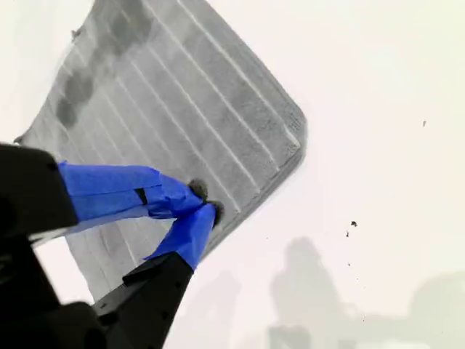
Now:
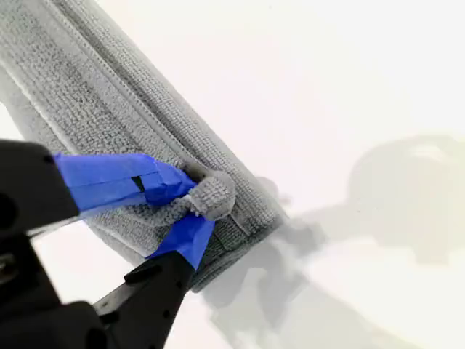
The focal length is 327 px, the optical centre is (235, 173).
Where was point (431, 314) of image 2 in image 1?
out of view
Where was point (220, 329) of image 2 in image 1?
out of view
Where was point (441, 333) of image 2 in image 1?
out of view
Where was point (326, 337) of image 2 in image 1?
out of view
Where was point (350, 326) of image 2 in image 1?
out of view
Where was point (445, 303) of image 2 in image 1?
out of view
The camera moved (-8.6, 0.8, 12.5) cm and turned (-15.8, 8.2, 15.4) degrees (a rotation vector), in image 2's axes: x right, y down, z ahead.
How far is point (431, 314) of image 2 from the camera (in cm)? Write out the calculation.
In image 1: out of view, so can't triangulate
Depth: about 16.4 cm
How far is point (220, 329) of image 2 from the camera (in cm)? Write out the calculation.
In image 1: out of view, so can't triangulate
Depth: about 21.1 cm
